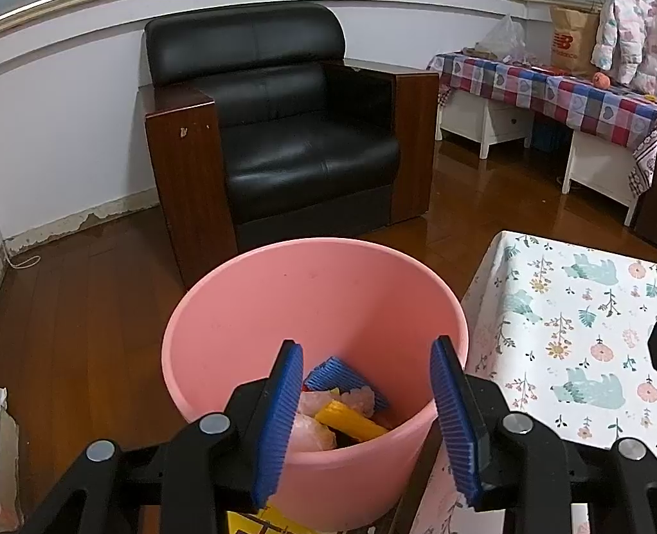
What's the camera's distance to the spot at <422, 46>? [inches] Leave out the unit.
73.0
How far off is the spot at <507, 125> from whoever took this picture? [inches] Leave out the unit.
75.6
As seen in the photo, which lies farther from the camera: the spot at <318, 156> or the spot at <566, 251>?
spot at <318, 156>
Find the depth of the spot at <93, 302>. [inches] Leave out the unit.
43.8
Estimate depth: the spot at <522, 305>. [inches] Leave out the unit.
12.9
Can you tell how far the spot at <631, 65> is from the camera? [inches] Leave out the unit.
49.8
